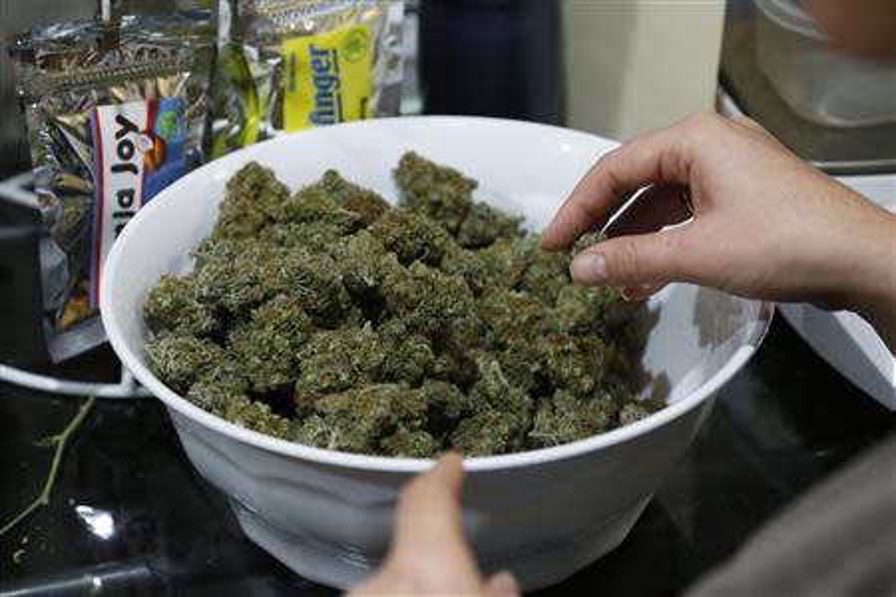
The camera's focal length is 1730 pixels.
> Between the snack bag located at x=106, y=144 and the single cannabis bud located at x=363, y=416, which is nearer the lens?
The single cannabis bud
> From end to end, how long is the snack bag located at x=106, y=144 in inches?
6.5 inches
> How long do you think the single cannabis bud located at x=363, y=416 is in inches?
2.0 inches
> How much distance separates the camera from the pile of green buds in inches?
28.5 inches
